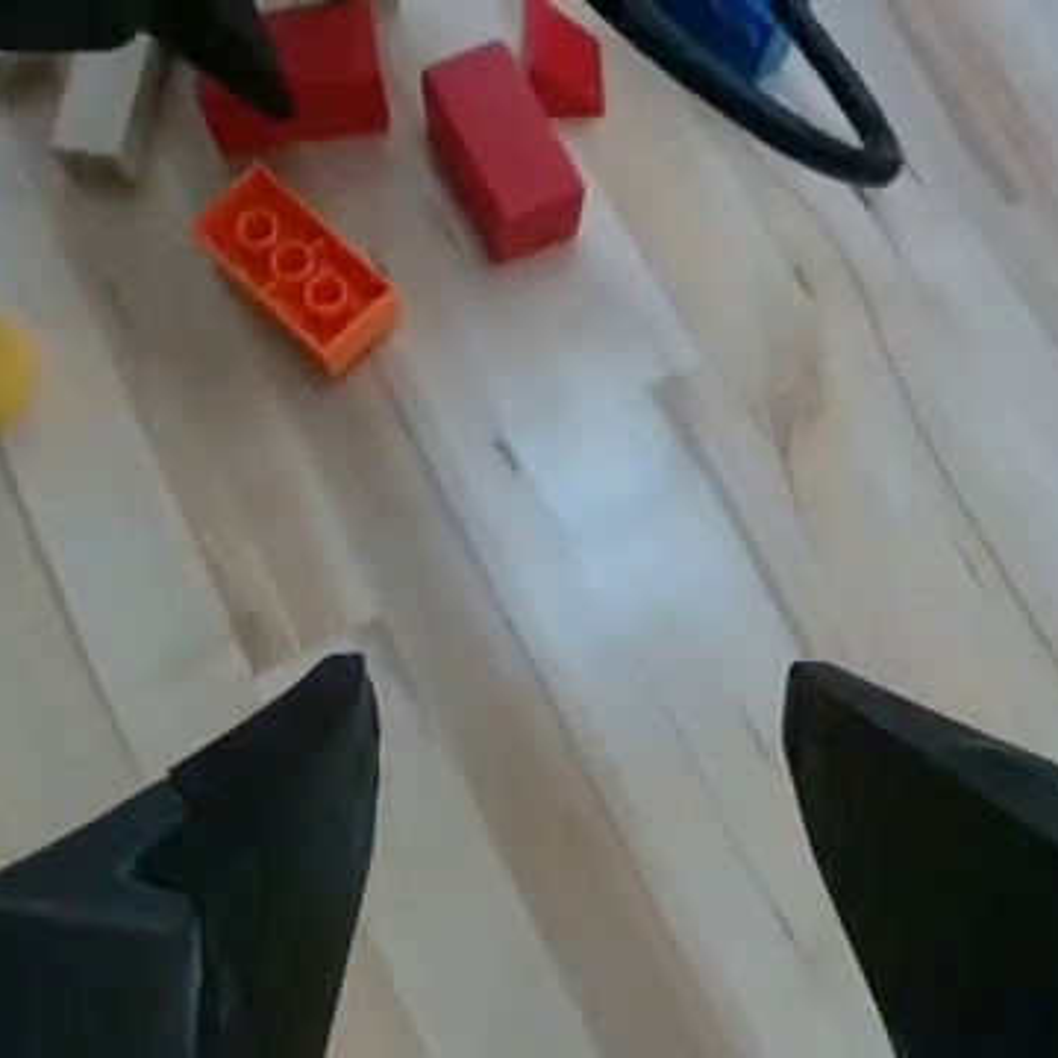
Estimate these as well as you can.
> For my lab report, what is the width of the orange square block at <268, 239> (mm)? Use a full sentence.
The width of the orange square block at <268, 239> is 34 mm.
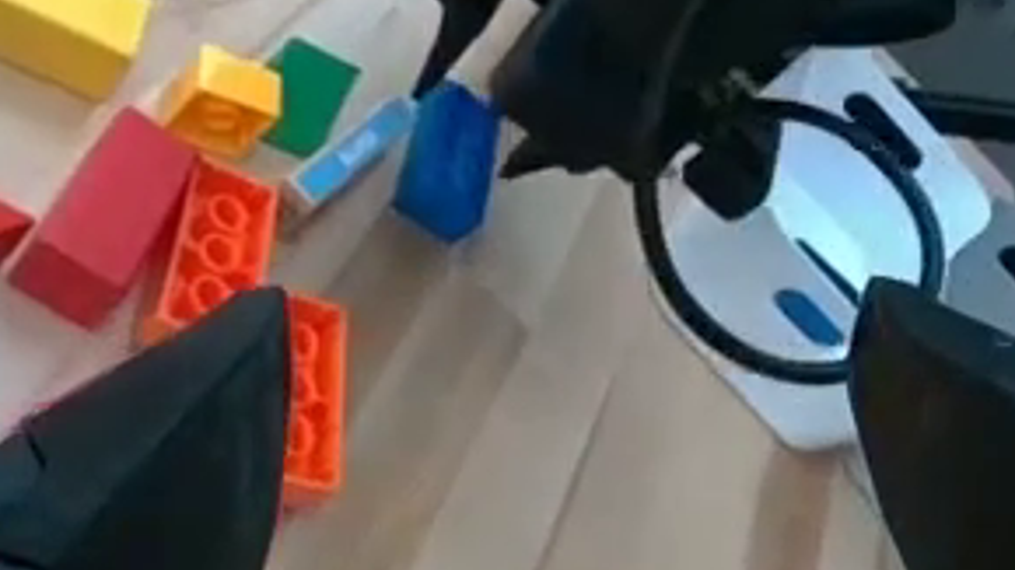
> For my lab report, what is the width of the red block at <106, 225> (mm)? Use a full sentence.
The width of the red block at <106, 225> is 31 mm.
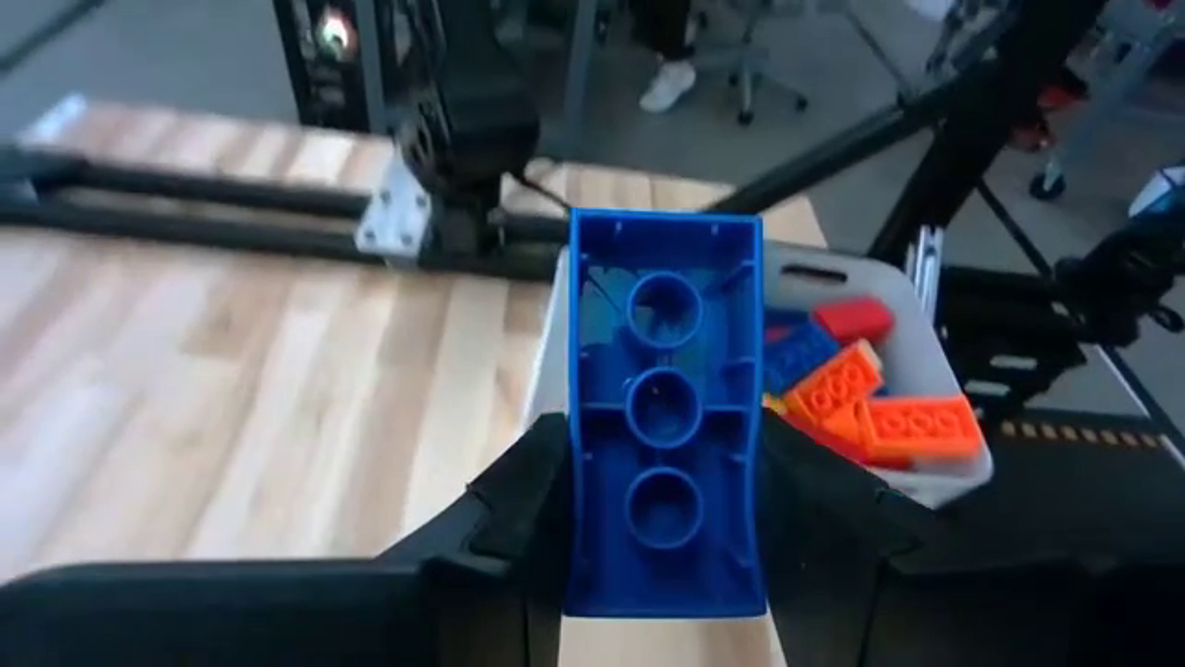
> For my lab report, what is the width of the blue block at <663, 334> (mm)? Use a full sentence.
The width of the blue block at <663, 334> is 31 mm.
